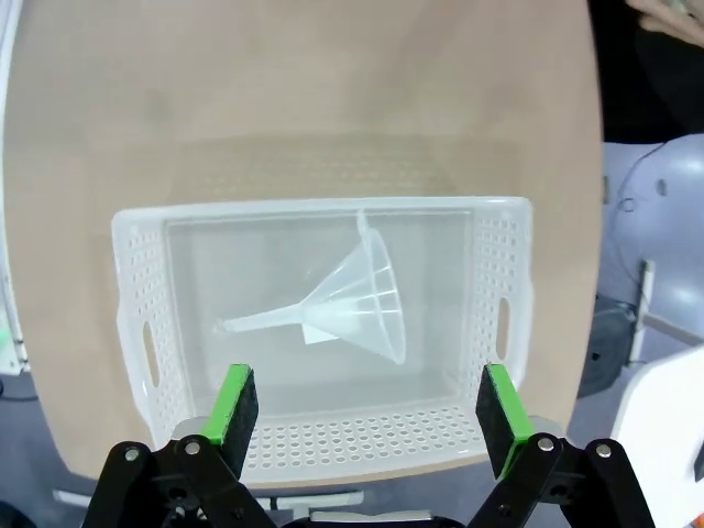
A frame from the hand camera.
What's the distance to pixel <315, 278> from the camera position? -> 329 mm.
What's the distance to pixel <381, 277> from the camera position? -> 339 mm.
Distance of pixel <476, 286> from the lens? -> 347 mm.
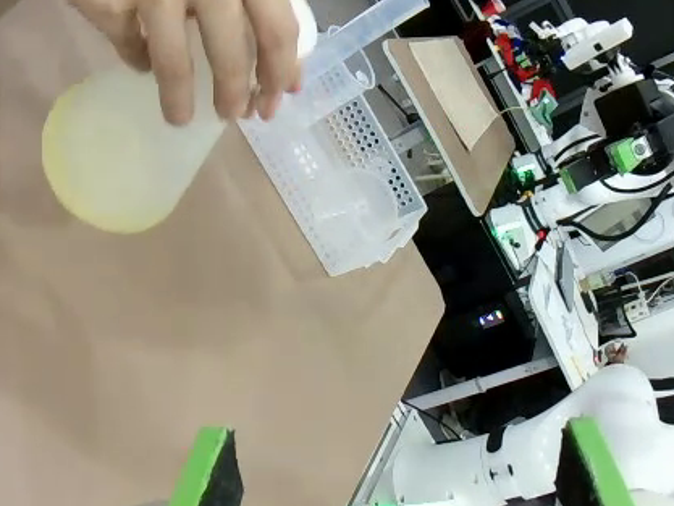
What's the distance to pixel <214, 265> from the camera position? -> 532 mm.
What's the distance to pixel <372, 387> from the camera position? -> 656 mm.
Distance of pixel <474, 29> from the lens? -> 3602 mm.
